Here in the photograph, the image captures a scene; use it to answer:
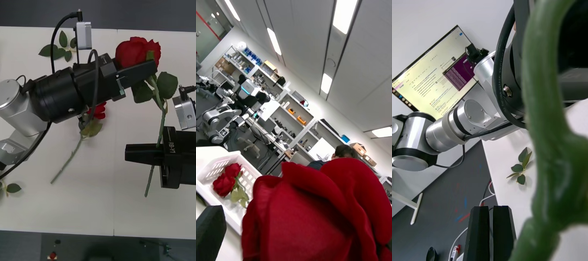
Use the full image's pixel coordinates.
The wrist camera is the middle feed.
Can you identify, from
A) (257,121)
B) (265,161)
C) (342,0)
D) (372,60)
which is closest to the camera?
(342,0)

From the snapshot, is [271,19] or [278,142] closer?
[278,142]

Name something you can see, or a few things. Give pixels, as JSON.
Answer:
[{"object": "red rose", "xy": [318, 215]}]

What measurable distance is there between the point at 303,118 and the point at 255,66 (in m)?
2.630

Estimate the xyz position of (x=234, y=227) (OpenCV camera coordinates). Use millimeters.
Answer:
(-187, 307, 502)

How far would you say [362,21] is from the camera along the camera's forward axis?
214.2 centimetres

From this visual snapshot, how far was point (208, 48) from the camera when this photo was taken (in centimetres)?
616.8

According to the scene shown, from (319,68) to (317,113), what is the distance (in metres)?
1.870

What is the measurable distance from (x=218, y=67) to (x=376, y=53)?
5591 millimetres

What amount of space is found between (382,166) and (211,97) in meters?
6.137

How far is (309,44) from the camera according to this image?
3.650 meters

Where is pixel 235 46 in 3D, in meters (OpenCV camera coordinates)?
(-2.217, -3.221, 6.102)

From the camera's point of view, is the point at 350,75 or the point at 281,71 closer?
the point at 350,75

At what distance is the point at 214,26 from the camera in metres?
6.088

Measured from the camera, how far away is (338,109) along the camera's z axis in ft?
18.264

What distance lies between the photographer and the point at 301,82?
5.991 meters

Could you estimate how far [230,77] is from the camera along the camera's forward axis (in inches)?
236.30

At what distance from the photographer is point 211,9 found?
5.778 meters
